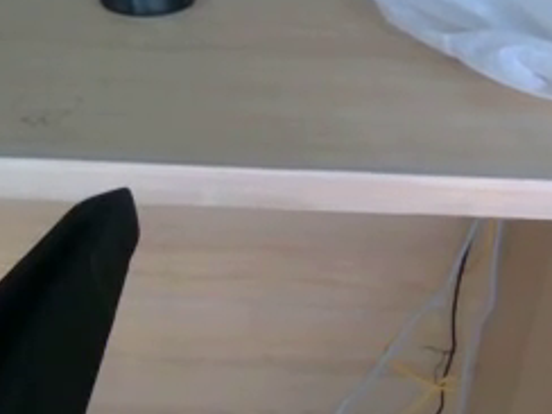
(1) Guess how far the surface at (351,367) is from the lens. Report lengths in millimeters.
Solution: Depth: 1013 mm.
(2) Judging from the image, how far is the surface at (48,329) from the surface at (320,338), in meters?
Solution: approx 0.909 m
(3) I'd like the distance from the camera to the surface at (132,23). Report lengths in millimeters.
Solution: It's about 402 mm away.
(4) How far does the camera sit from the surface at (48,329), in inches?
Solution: Close to 3.9 in.
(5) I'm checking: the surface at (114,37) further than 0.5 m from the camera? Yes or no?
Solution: No
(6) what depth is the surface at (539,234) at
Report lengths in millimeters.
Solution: It's 685 mm away.
